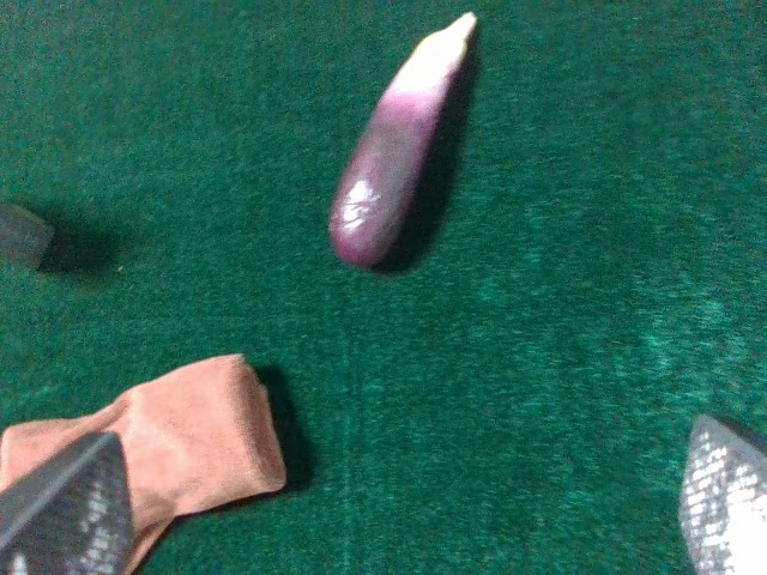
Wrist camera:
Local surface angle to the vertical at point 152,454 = 76 degrees
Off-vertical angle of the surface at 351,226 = 67 degrees
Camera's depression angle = 75 degrees
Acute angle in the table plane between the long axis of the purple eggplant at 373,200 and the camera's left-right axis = 72 degrees
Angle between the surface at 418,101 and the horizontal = 17 degrees
